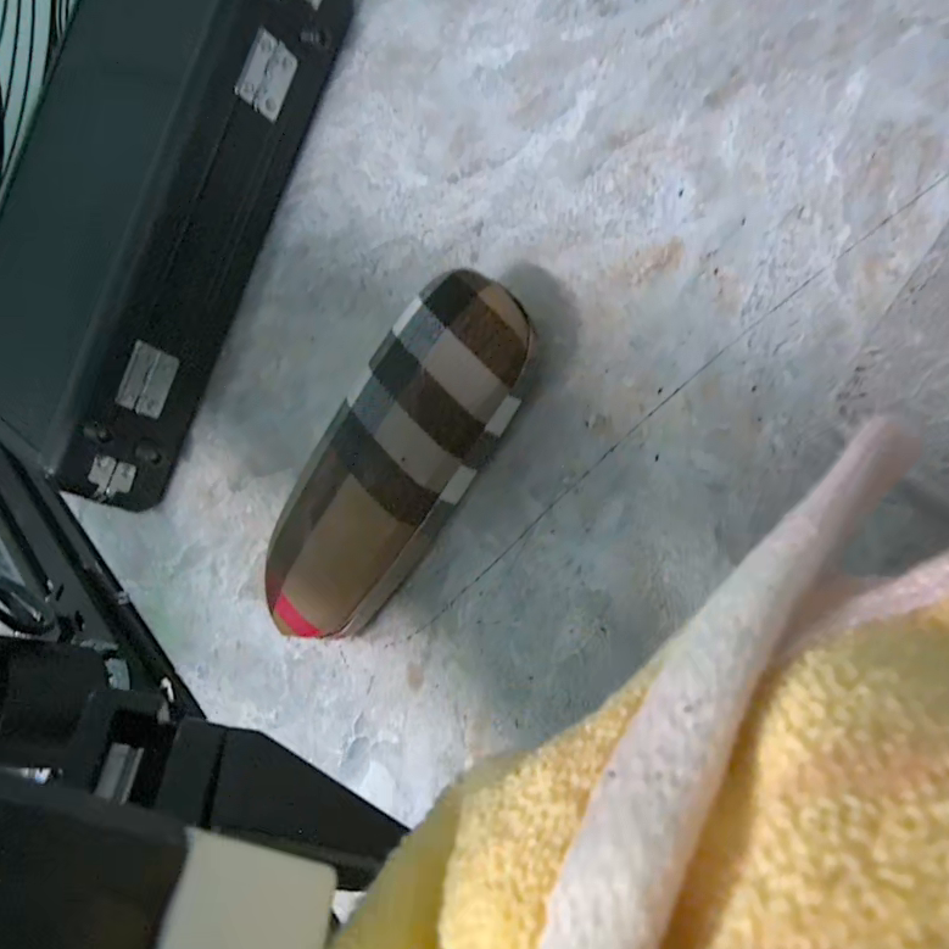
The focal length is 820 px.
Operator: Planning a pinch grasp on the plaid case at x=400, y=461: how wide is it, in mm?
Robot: Probably around 61 millimetres.
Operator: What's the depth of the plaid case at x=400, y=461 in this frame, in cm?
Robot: The depth is 32 centimetres.
